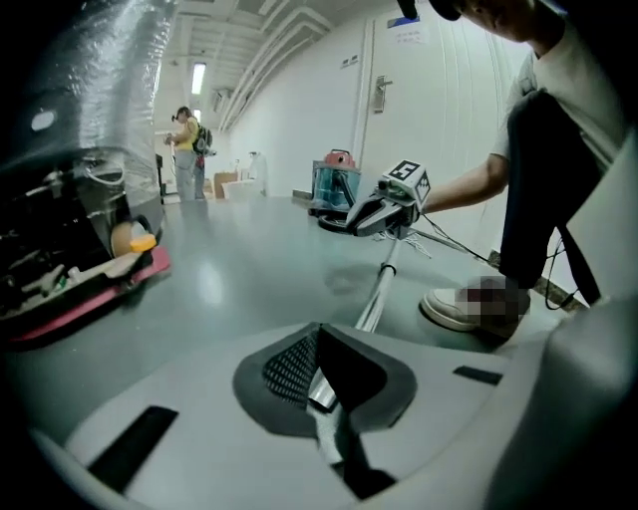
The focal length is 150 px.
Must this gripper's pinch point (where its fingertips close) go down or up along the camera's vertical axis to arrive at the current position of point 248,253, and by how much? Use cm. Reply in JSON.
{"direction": "up", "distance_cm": 4.5}

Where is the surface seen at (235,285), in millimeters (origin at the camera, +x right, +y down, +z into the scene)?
(-191, 79, 313)

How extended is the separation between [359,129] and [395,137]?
0.33 m

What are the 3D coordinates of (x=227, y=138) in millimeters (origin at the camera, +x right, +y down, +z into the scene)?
(-3100, -3782, 3912)

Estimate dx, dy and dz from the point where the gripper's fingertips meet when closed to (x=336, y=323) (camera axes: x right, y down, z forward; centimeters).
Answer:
(2.2, 7.9, 14.8)

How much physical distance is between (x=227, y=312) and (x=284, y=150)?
2318 mm

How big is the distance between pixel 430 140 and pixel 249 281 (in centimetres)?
119.4

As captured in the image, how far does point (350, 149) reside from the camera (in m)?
1.15

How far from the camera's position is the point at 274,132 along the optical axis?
2.01 meters

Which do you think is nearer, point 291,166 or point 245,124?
point 291,166

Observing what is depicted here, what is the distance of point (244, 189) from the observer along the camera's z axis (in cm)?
243.8

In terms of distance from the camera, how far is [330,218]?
90.7cm

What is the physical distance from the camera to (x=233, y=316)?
0.781 feet

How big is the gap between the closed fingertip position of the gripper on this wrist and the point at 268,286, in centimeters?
25.1

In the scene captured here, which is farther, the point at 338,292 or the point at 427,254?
the point at 427,254

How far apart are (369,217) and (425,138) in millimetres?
973

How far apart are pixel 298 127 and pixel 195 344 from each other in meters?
2.21

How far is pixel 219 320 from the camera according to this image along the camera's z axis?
22.4cm

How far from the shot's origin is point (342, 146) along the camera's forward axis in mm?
1204

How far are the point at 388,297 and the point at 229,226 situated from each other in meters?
0.72

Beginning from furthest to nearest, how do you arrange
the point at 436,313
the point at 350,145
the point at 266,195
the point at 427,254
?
the point at 266,195
the point at 350,145
the point at 427,254
the point at 436,313

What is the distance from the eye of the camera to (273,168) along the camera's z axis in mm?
2258

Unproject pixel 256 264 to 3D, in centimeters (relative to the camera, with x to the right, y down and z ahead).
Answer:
(-17.6, 3.8, 40.1)

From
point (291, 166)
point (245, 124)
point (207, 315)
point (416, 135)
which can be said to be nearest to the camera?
point (207, 315)

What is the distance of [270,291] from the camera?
0.31m

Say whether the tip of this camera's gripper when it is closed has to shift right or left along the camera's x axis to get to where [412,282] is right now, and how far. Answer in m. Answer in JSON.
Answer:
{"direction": "right", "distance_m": 0.270}

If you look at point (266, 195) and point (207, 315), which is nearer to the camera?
point (207, 315)
